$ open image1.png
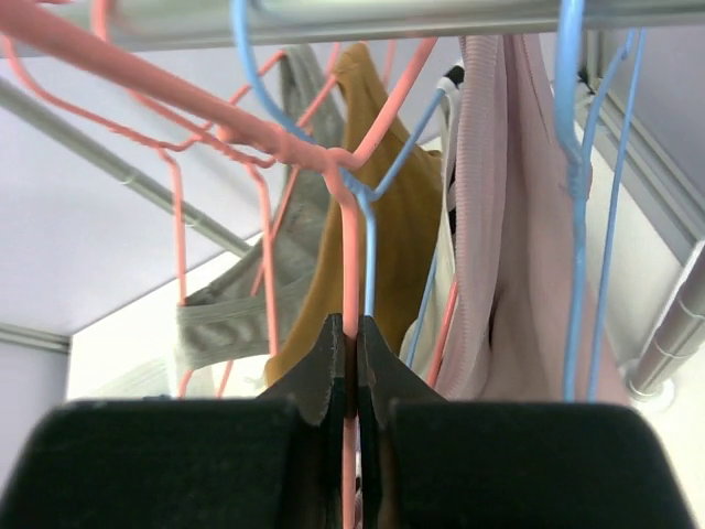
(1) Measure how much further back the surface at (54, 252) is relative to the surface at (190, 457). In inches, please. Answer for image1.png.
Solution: The distance from the camera to the surface at (54, 252) exceeds that to the surface at (190, 457) by 27.9 in.
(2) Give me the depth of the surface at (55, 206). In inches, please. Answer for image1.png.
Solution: The surface at (55, 206) is at a depth of 25.7 in.
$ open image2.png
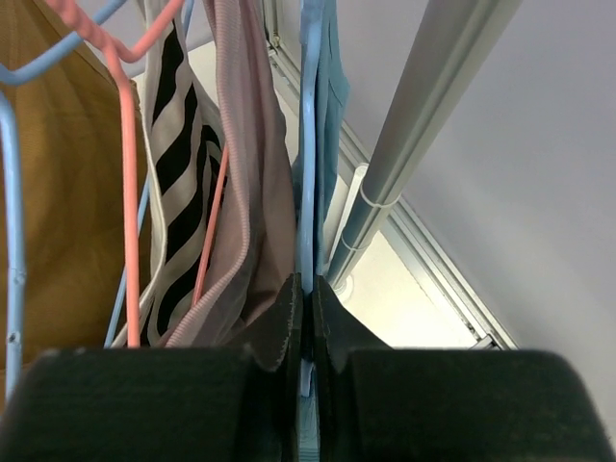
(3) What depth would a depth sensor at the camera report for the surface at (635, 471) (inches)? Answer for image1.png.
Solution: The z-distance from the camera to the surface at (635, 471) is 1.2 in.
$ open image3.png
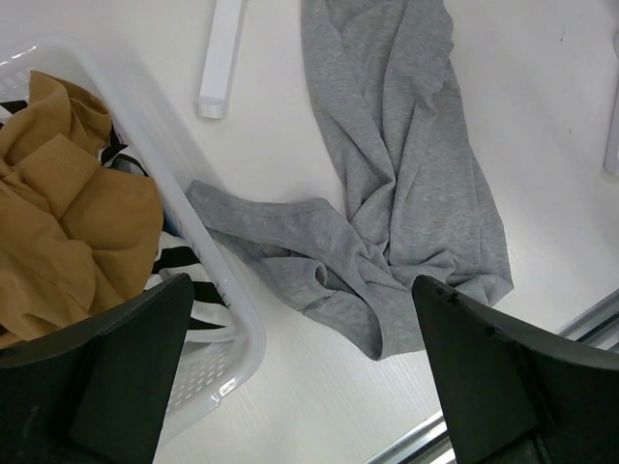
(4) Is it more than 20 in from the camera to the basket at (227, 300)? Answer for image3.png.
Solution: no
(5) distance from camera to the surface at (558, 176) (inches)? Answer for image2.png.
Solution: The range from the camera to the surface at (558, 176) is 13.1 in.
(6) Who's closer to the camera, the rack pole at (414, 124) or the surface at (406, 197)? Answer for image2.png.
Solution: In the comparison between the rack pole at (414, 124) and the surface at (406, 197), the closer to the camera is the rack pole at (414, 124).
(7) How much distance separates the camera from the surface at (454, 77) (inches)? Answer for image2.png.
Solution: Looking through the camera, the surface at (454, 77) is about 4.1 in away.
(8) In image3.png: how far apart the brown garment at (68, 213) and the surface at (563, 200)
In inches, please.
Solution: Straight-line distance, the brown garment at (68, 213) to the surface at (563, 200): 20.6 in.
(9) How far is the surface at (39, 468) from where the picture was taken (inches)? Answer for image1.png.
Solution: The surface at (39, 468) appears at a camera distance of 1.2 in.
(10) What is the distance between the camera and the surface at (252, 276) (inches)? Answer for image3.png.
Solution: The depth of the surface at (252, 276) is 16.4 in.
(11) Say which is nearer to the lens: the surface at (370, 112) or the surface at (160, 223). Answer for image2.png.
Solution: For the surface at (370, 112) versus the surface at (160, 223), closer to the camera is the surface at (160, 223).
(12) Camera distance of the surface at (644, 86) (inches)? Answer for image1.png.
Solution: The distance from the camera to the surface at (644, 86) is 22.2 in.
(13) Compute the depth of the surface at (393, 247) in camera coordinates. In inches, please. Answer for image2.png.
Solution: Relative to the camera, the surface at (393, 247) sits at a depth of 22.0 in.
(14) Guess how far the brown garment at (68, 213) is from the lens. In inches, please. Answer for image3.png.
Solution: The distance from the camera to the brown garment at (68, 213) is 11.9 in.
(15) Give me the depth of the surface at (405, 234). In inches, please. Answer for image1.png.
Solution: The range from the camera to the surface at (405, 234) is 14.8 in.
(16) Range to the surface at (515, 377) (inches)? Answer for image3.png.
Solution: The estimated depth of the surface at (515, 377) from the camera is 3.1 in.
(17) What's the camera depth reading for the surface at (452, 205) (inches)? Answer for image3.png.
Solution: From where the picture was taken, the surface at (452, 205) is about 16.8 in away.
